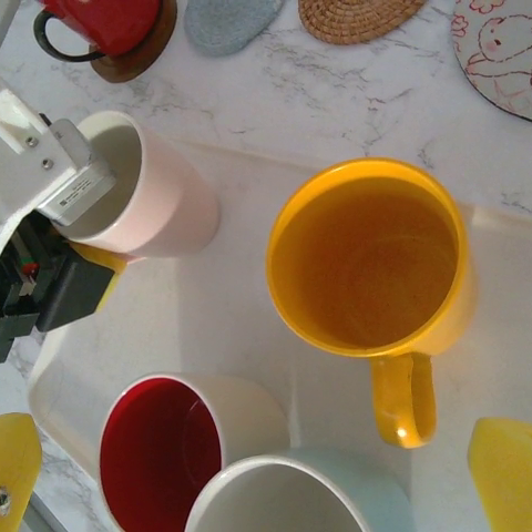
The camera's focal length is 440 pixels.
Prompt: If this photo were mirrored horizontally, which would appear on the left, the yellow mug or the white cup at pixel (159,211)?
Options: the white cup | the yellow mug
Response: the yellow mug

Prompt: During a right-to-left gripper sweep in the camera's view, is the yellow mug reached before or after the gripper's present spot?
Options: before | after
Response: before

